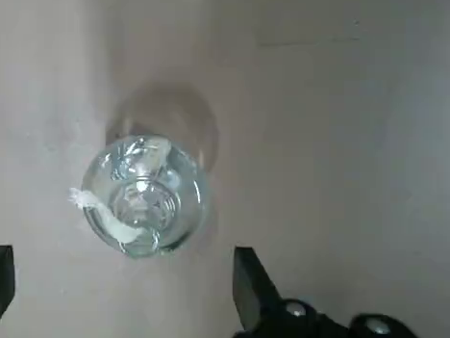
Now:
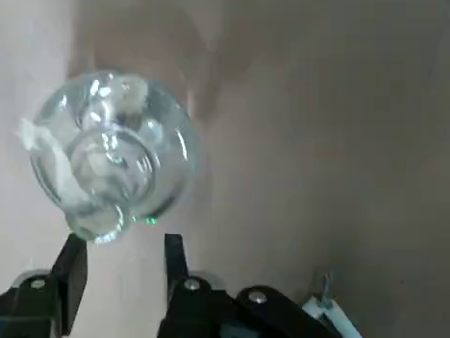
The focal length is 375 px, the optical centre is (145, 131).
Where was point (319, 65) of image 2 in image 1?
[299, 132]
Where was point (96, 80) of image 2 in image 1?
[133, 141]
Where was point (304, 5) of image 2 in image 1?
[285, 88]
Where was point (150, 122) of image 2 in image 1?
[173, 174]
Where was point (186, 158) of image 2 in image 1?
[199, 201]
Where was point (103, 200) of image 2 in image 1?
[141, 228]
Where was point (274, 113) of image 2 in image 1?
[265, 168]
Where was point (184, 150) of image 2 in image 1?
[198, 196]
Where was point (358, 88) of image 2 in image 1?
[329, 150]
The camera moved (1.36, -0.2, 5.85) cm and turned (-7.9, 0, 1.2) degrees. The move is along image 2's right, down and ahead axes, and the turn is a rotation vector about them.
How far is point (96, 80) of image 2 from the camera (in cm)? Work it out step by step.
Match in image 1: (133, 141)
Lens distortion: small
With the camera's turn undone = (133, 141) rotated by (7.9, 0, -1.2) degrees = (133, 89)
Parallax in x = 133 - 96 = 37 px
Pixels from centre = 133 - 145 = -12 px
Depth = (focal length * move right - pixels from centre * move ahead) / parallax = (375 * 1.36 - (-12) * 5.85) / 37 = (510 - (-70.2)) / 37 = 580.2 / 37 = 15.7 cm
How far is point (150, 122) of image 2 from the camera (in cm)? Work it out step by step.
Match in image 1: (173, 174)
Lens distortion: small
With the camera's turn undone = (173, 174) rotated by (7.9, 0, -1.2) degrees = (173, 122)
Parallax in x = 173 - 150 = 23 px
Pixels from centre = 173 - 145 = 28 px
Depth = (focal length * move right - pixels from centre * move ahead) / parallax = (375 * 1.36 - 28 * 5.85) / 23 = (510 - 163.8) / 23 = 346.2 / 23 = 15.1 cm
